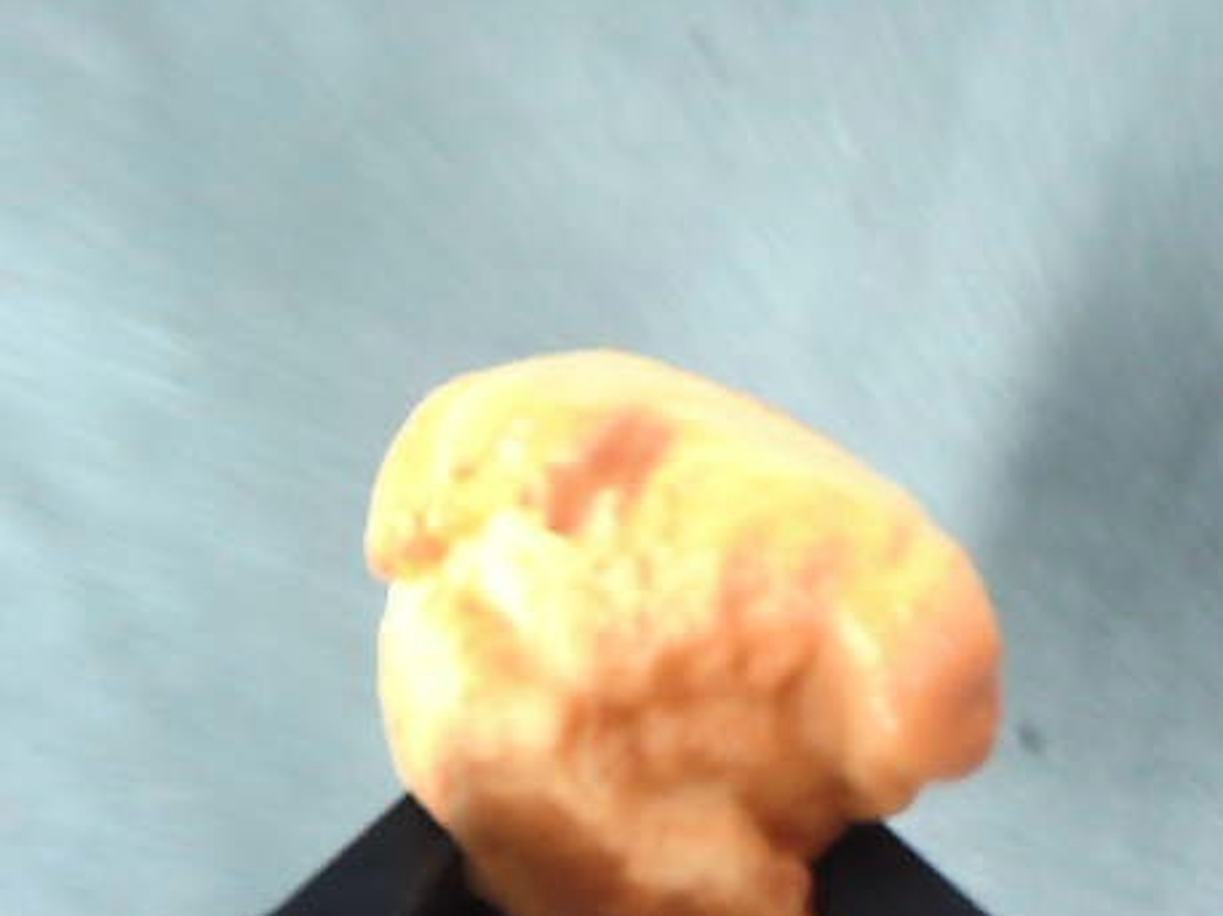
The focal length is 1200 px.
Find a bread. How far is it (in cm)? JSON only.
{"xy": [666, 647], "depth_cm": 8.5}
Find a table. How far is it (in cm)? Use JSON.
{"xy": [68, 377], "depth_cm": 33.0}
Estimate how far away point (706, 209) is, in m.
0.28
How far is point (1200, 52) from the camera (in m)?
0.25
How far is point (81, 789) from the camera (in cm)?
30.9
